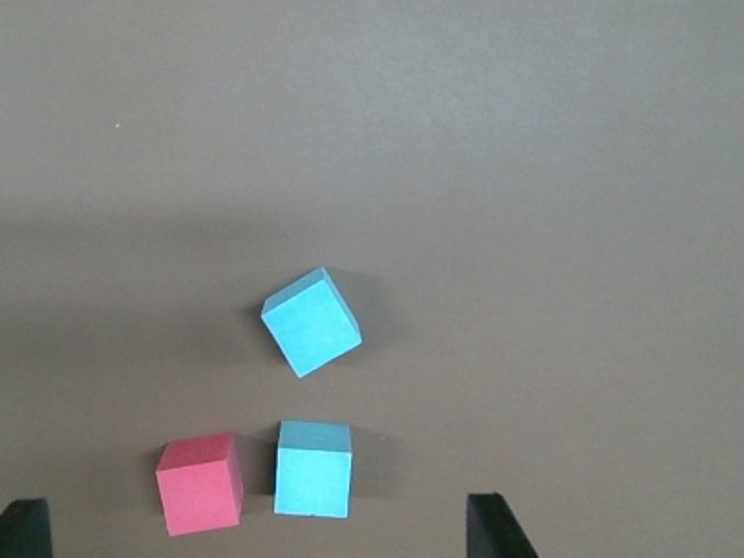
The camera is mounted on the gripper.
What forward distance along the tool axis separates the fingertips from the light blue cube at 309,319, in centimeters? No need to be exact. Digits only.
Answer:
39
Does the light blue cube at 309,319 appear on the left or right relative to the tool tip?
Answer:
right
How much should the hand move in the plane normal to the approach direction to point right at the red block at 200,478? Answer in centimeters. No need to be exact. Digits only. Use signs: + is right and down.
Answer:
-7, 18
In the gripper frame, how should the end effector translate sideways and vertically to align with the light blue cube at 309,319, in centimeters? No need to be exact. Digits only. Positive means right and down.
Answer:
2, 4
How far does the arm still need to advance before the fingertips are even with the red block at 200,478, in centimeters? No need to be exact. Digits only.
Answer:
40
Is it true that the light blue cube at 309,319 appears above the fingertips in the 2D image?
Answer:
yes
